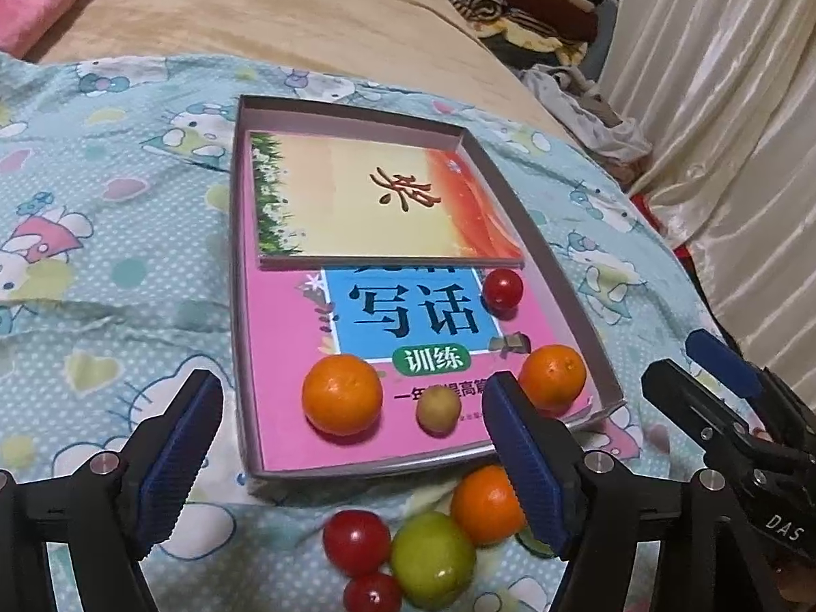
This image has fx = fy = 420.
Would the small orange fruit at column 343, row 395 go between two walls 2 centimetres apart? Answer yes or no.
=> No
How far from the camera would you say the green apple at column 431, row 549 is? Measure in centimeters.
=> Close to 14.7 centimetres.
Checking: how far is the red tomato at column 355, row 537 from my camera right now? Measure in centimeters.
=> Depth: 15.1 centimetres.
